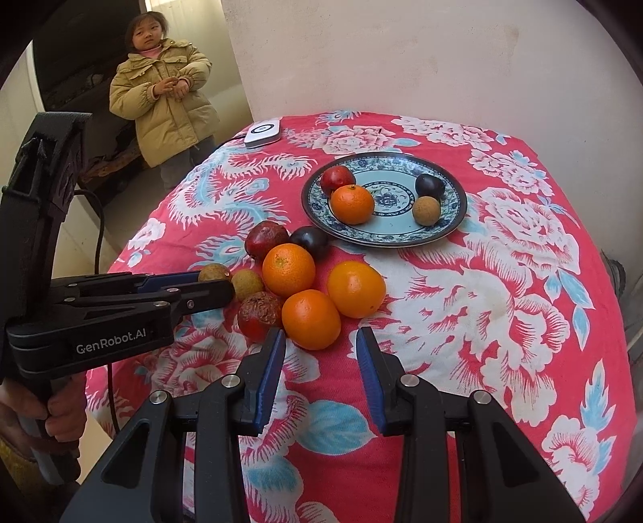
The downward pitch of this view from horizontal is 49 deg.
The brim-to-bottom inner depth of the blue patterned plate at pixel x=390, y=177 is 12 millimetres.
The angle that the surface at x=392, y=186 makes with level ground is 1 deg.
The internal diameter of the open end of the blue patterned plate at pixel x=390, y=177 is 140 millimetres.
